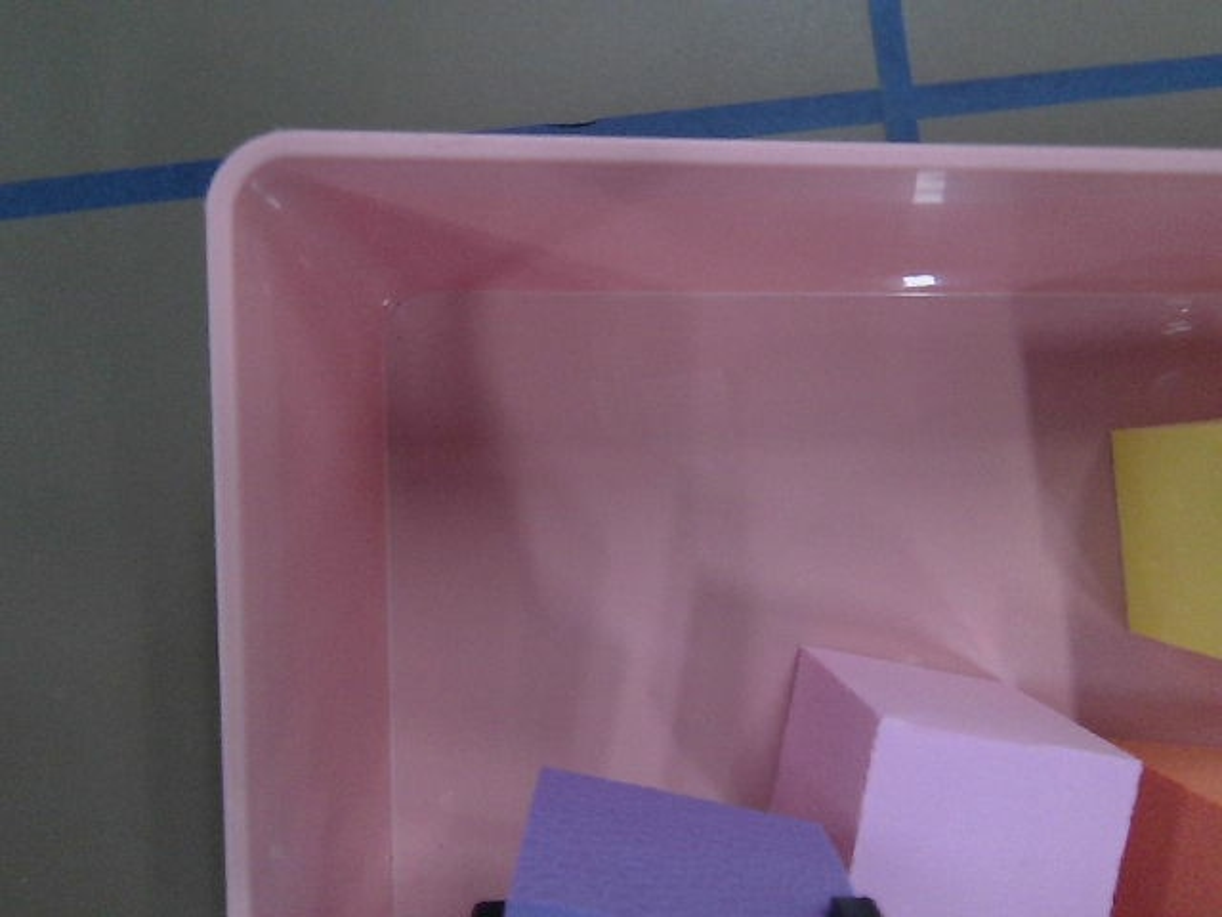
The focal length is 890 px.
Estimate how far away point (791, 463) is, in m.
0.25
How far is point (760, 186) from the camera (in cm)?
16.0
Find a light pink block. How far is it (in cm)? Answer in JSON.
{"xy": [965, 801], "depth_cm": 19.3}
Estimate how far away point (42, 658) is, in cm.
24.3
